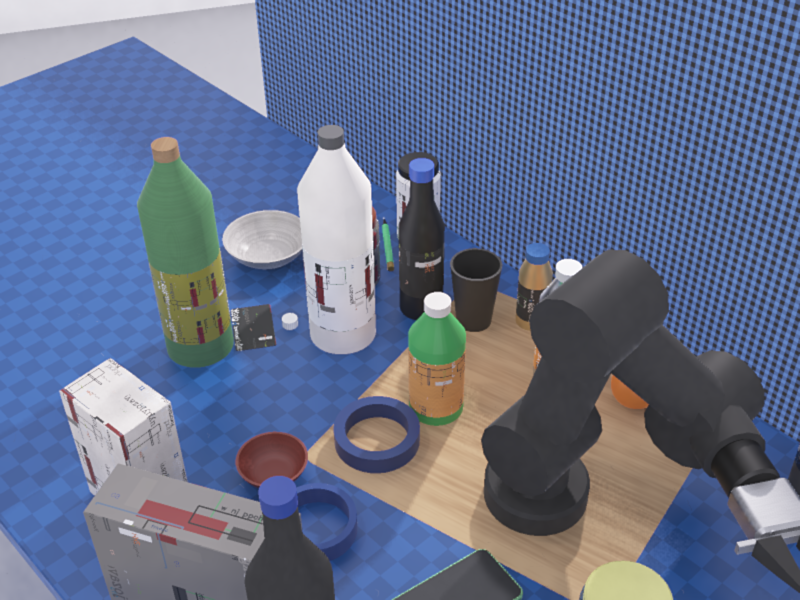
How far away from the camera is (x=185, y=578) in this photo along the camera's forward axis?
104.3 cm

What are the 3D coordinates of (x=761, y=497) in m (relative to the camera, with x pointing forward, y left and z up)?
(1.048, -0.352, -0.192)

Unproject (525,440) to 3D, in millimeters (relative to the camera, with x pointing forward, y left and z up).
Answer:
(1101, -128, -144)

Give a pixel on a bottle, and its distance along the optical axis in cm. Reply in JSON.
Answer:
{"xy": [337, 247], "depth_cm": 129.6}

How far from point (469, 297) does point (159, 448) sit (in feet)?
1.501

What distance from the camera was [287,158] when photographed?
5.795 feet

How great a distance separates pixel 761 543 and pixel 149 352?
0.799 meters

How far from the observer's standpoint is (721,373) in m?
1.141

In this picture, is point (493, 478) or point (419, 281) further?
point (419, 281)

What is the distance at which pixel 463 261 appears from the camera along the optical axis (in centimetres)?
142.3

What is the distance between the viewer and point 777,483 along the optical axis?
1.062 metres

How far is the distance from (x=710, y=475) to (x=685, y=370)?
0.136 meters

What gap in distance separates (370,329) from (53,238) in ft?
1.752

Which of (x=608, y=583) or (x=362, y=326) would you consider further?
(x=362, y=326)

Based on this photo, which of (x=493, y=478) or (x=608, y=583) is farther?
(x=493, y=478)

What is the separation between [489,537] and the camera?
46.62 inches

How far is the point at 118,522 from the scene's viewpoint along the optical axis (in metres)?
1.019

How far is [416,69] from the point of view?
198.5 cm
